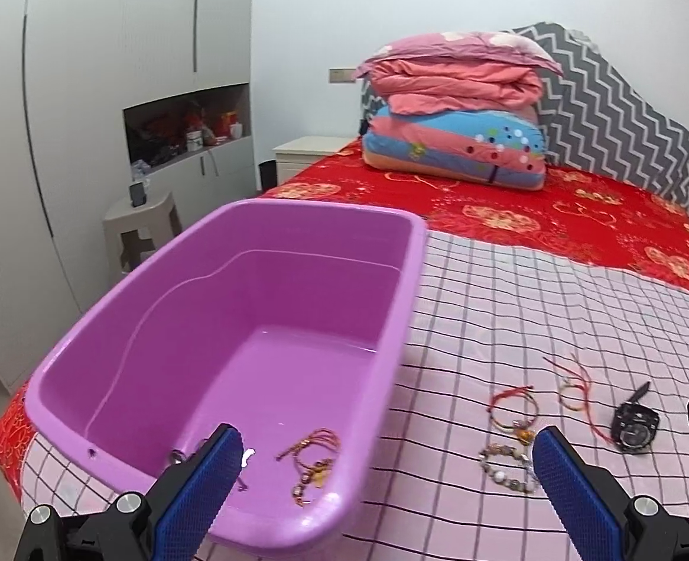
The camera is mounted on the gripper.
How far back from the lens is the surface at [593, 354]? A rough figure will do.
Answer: The surface at [593, 354] lies at roughly 46 cm from the camera.
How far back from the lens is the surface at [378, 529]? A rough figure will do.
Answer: The surface at [378, 529] lies at roughly 27 cm from the camera.
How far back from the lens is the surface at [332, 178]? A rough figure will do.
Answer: The surface at [332, 178] lies at roughly 120 cm from the camera.
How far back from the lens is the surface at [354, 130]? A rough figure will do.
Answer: The surface at [354, 130] lies at roughly 211 cm from the camera.
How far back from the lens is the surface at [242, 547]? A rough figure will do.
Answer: The surface at [242, 547] lies at roughly 12 cm from the camera.
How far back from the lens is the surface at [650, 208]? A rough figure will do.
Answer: The surface at [650, 208] lies at roughly 118 cm from the camera.
